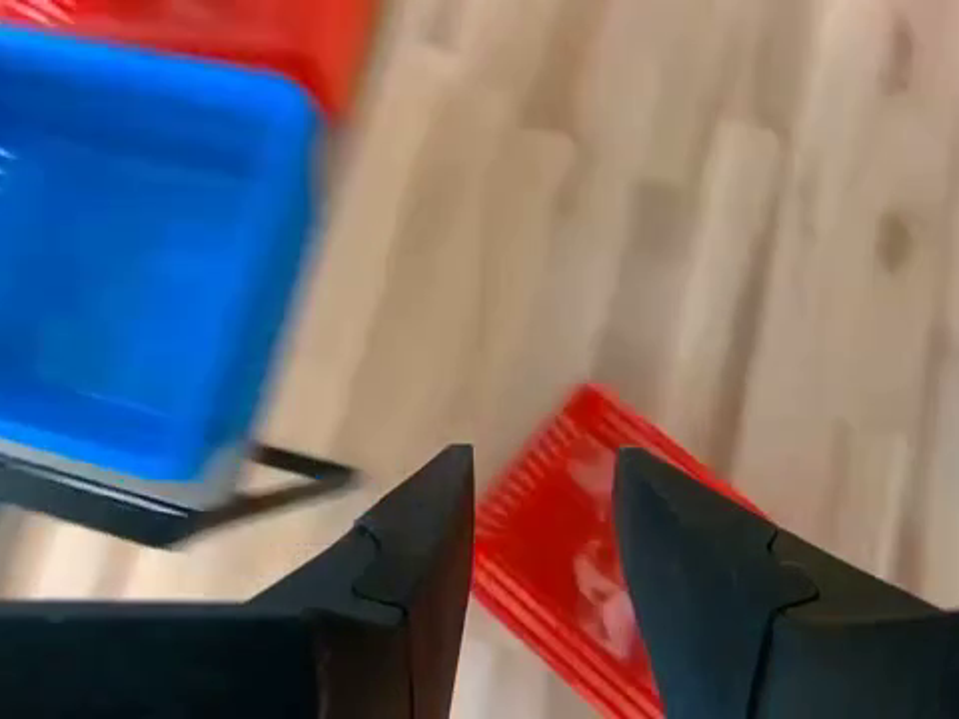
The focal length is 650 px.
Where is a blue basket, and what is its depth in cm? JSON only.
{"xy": [80, 170], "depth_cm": 25.1}
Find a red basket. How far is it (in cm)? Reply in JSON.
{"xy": [552, 590], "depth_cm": 34.6}
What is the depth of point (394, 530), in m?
0.073
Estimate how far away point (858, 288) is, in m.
0.376
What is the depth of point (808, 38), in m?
0.410
